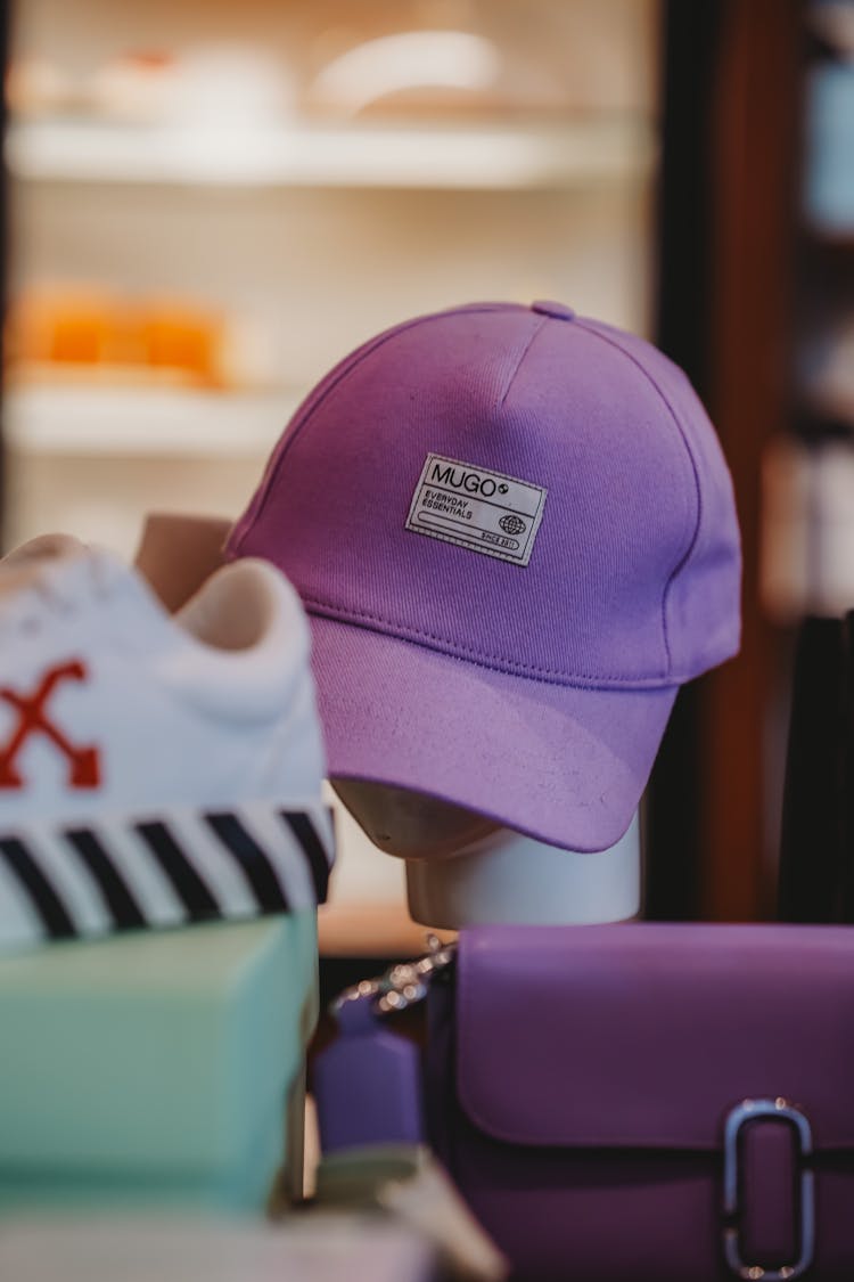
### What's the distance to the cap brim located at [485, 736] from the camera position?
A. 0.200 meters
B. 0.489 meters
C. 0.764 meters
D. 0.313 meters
C

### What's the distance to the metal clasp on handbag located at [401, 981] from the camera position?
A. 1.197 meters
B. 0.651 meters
B

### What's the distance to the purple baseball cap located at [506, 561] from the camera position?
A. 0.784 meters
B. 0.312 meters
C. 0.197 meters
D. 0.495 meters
A

